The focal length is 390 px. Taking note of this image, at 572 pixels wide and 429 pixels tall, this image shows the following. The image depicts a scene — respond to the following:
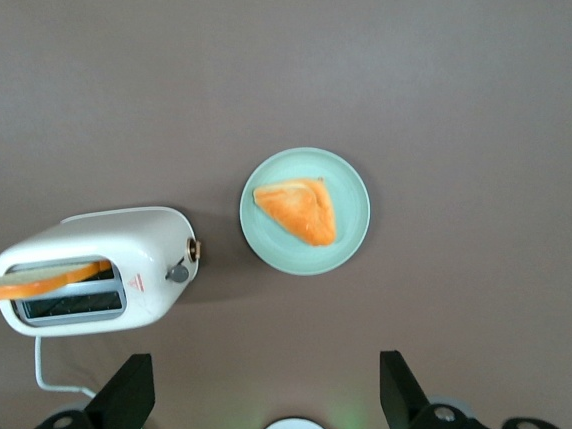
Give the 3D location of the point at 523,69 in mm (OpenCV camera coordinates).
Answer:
(348, -213, 553)

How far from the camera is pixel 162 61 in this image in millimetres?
573

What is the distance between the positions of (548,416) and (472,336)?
226mm

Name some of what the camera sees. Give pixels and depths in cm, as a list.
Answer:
- toaster (156, 240): 50.0 cm

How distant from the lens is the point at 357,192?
59.5cm

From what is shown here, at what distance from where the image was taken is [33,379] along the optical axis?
0.712 m

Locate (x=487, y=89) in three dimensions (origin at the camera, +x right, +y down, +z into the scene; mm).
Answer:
(299, -186, 562)

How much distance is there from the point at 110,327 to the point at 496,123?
619mm

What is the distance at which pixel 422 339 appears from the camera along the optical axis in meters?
0.662

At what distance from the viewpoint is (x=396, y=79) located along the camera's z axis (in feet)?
1.852

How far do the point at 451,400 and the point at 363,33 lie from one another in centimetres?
64.5

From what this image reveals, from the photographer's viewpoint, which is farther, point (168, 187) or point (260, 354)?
point (260, 354)

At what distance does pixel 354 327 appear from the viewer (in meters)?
0.662

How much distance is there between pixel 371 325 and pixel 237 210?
30.2cm

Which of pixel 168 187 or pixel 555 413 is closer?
pixel 168 187

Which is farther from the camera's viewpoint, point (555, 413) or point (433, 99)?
point (555, 413)

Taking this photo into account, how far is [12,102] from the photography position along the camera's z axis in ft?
1.958

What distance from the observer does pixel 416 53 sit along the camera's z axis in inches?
21.85
